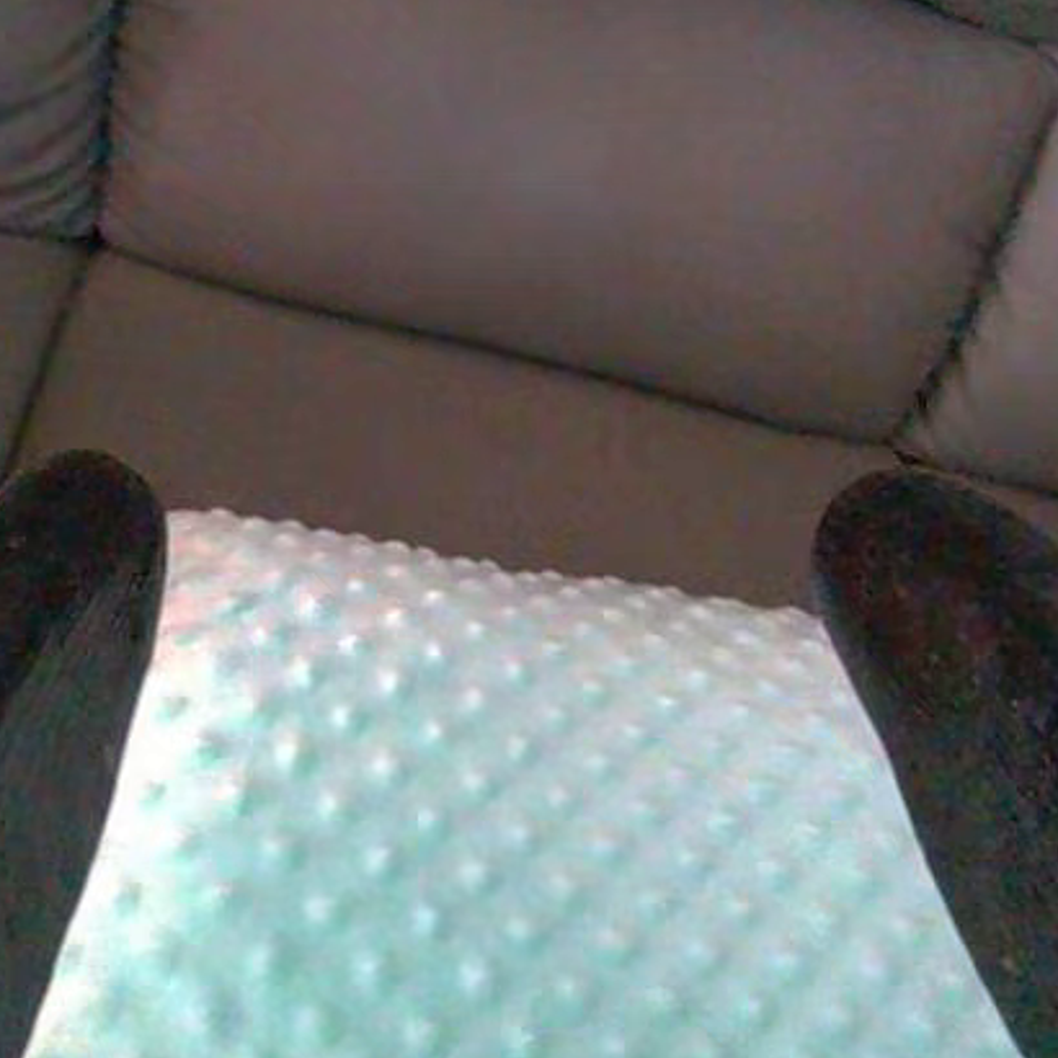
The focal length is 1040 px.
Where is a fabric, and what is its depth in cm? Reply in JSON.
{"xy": [455, 89], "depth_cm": 53.7}
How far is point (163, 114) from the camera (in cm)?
54.8
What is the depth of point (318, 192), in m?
0.551
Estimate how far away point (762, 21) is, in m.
0.556
